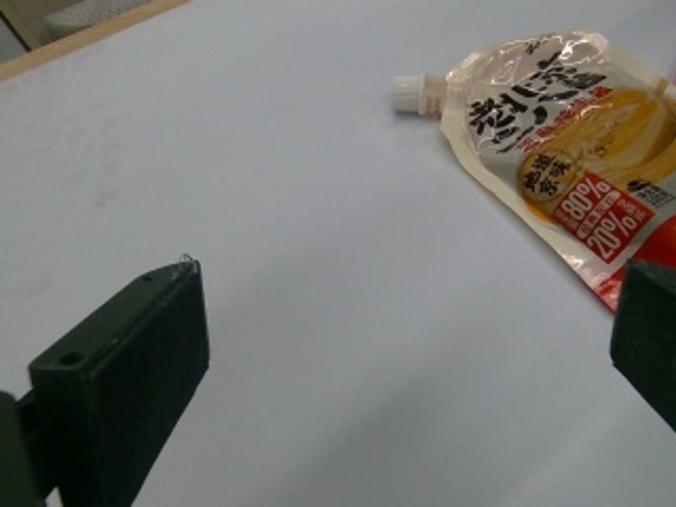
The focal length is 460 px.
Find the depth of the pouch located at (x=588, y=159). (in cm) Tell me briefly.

Somewhere near 17.5 cm.

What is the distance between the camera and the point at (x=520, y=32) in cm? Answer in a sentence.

I'd estimate 26.7 cm.

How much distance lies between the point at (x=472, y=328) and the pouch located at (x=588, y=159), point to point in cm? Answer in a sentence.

That's roughly 8.2 cm.

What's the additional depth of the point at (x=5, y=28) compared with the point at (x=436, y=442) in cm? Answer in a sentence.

My estimate is 98.0 cm.

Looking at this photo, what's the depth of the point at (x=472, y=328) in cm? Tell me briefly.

16.3 cm from the camera.

